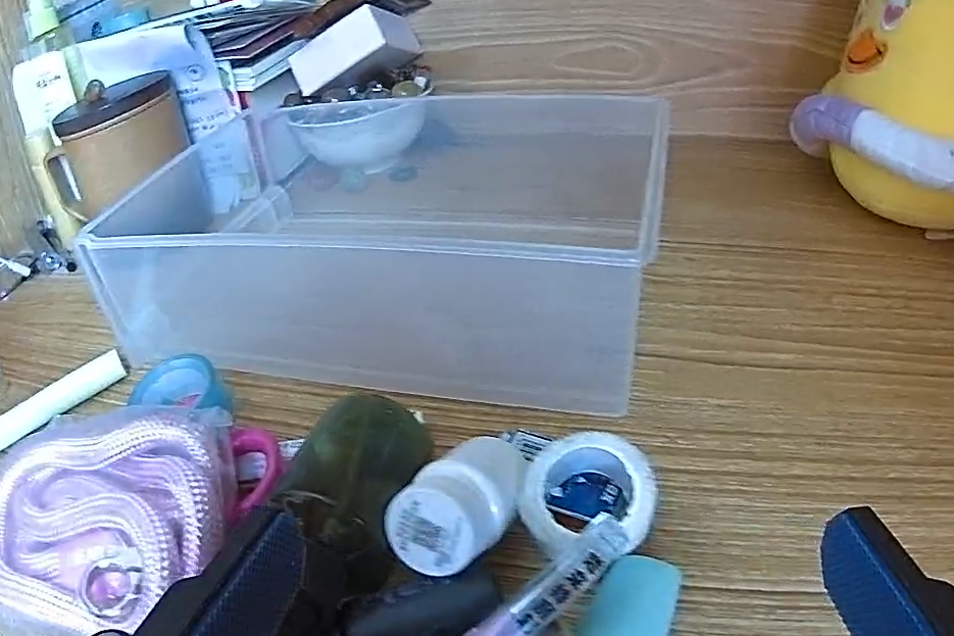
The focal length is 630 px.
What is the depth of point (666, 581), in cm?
16.9
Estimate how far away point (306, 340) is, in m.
0.243
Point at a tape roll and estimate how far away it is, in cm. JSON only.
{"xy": [591, 452], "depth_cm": 18.3}
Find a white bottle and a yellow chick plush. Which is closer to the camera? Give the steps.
White bottle: pixel (455, 511), depth: about 15.4 cm
Yellow chick plush: pixel (937, 97), depth: about 25.6 cm
Depths: 15.4 < 25.6
Closer: white bottle
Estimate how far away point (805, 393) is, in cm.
24.0
